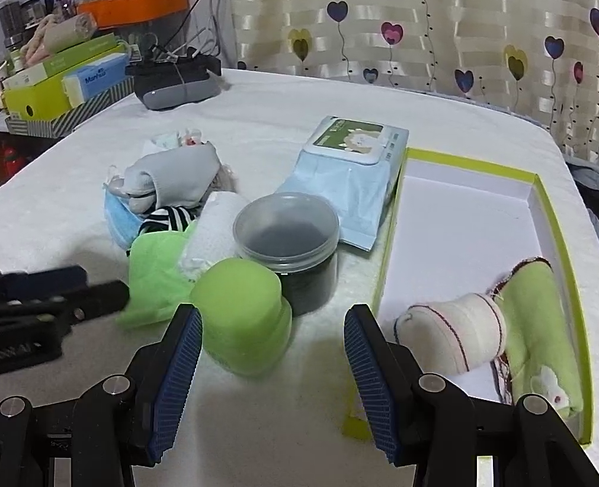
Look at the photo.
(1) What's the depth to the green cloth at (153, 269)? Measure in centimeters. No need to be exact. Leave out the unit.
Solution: 26
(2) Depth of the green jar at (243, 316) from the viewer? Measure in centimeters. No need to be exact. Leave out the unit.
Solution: 19
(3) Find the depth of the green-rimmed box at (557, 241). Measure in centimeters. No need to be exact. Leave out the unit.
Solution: 26
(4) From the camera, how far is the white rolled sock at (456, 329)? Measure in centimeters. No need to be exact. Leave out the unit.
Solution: 18
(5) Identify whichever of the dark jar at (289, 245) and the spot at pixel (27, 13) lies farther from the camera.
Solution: spot at pixel (27, 13)
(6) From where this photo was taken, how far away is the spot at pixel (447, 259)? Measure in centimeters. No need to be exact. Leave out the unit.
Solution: 29
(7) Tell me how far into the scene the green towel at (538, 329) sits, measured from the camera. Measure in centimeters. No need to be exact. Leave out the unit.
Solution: 18
